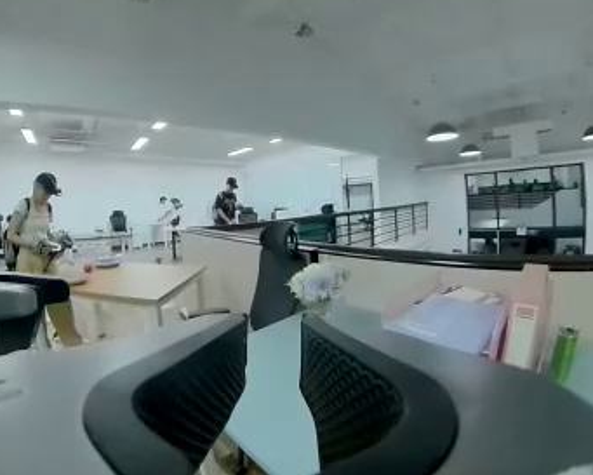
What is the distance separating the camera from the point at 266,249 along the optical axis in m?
1.457

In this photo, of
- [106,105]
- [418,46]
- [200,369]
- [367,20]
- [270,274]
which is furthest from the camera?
[418,46]

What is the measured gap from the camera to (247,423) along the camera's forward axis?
561 millimetres

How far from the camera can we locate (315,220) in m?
3.943

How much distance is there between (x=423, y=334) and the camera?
1.599ft

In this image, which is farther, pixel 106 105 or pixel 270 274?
pixel 106 105

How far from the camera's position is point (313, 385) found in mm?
101

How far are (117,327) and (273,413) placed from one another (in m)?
2.308

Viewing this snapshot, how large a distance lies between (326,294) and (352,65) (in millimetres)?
4073

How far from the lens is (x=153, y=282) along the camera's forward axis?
1609 mm

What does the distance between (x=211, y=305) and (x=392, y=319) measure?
1.796 m

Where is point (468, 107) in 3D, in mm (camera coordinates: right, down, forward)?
(3789, -2627, 4668)

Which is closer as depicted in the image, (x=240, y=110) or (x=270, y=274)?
(x=270, y=274)

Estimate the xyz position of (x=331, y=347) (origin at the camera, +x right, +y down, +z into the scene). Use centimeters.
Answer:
(1.3, 3.9, 9.3)

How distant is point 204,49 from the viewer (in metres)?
2.263

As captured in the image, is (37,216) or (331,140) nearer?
(37,216)

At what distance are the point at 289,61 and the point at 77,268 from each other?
3399 millimetres

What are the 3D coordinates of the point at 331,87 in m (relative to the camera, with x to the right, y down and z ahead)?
(0.576, -2.268, 3.576)

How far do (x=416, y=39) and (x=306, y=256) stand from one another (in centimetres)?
358.8

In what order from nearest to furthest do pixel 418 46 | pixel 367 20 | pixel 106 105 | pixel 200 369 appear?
pixel 200 369 < pixel 106 105 < pixel 367 20 < pixel 418 46

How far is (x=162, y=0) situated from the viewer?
5.898 ft

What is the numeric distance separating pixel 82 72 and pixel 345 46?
3.297m

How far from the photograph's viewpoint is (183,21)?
2019 mm
